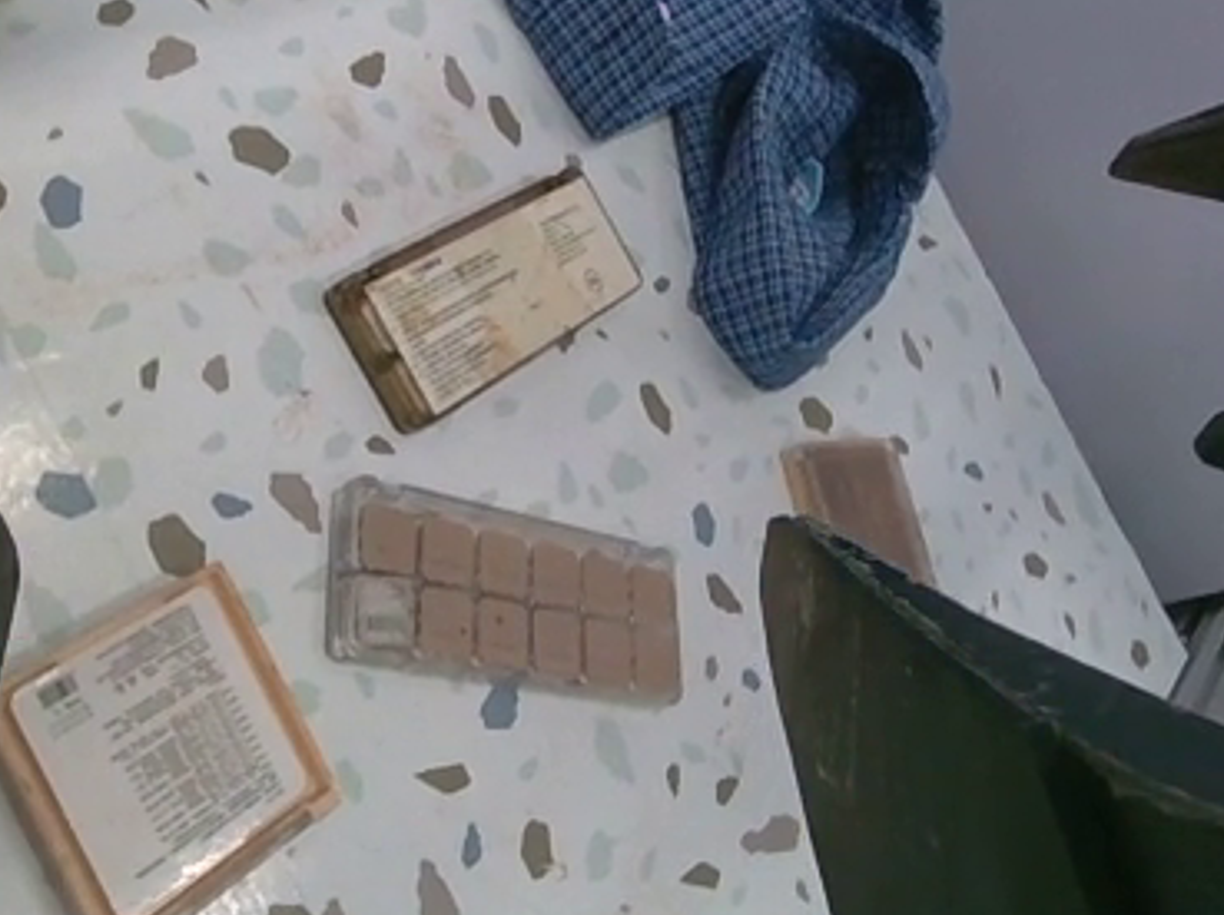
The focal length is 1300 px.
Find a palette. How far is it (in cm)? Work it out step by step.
Position in the image: (446, 585)
Edge pixels: (496, 676), (519, 515)
Size in the image = √((519 - 496)² + (676 - 515)²) = 163 px
Actual size ≈ 5.0 cm
Depth = focal length · actual size / size in the image = 1300 · 5.0 / 163 = 39.9 cm
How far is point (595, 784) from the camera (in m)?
0.399
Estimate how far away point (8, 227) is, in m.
0.340
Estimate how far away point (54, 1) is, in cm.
37.3
